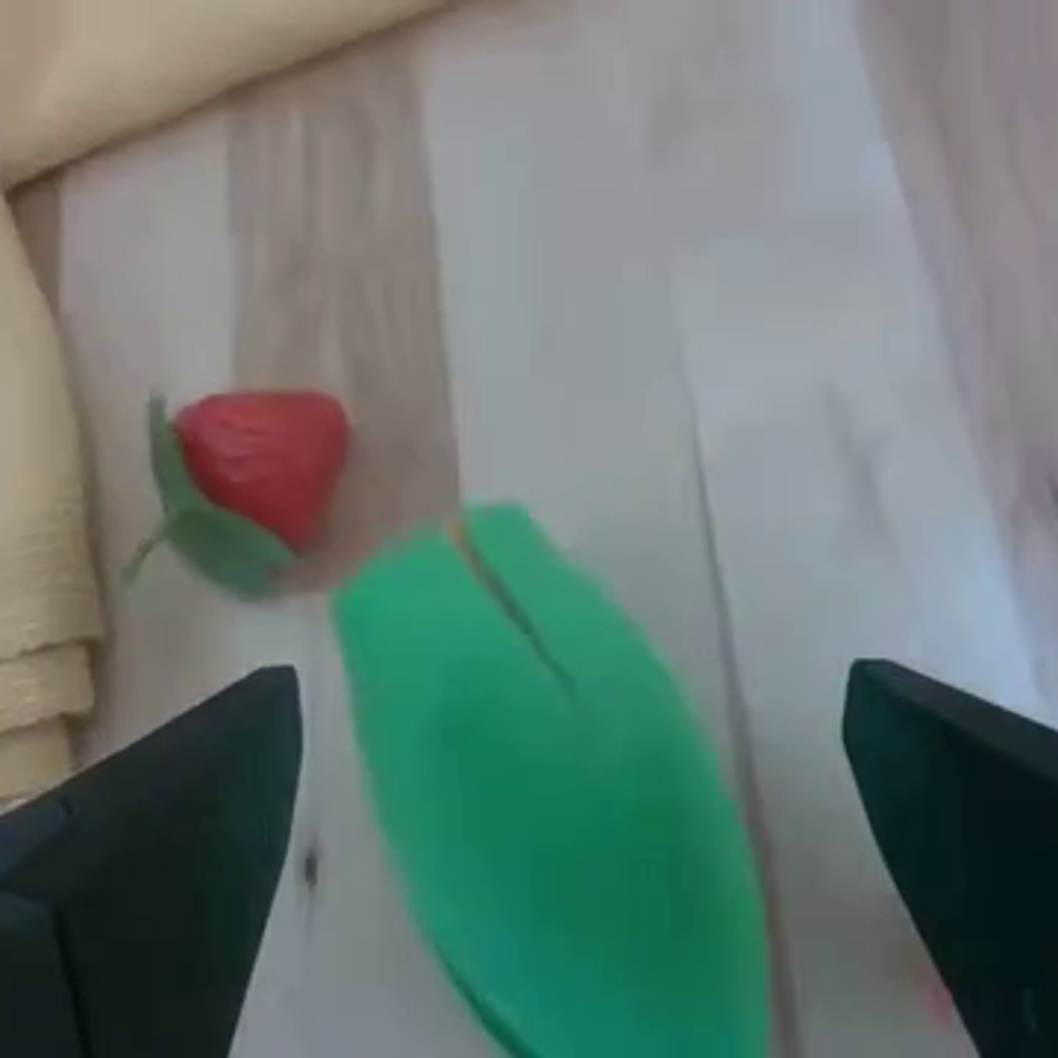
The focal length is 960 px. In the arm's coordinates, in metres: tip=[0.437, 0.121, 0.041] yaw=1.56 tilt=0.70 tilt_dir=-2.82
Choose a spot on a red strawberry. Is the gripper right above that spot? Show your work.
Red strawberry: pixel (263, 439)
Spot straight below the gripper: (593, 707)
Gap right in the image: about -0.058 m
Gap up in the image: about 0.049 m
Image right, in the arm's axes = (cos(yaw), sin(yaw)) = (cos(1.56), sin(1.56)) = (0.011, 1.000)
Image up, in the arm's axes = (-sin(yaw), cos(yaw)) = (-1.000, 0.011)
Move = gap right * image right + gap up * image up = -0.058 * (0.011, 1.000) + 0.049 * (-1.000, 0.011) = (-0.050, -0.057) m
New position = tip + move = (0.437, 0.121) + (-0.050, -0.057) = (0.387, 0.064) m
Length of the move = sqrt((-0.050)^2 + (-0.057)^2) = 0.076 m
Lined up (within 0.02 m)? 0.076 >= 0.02, so no
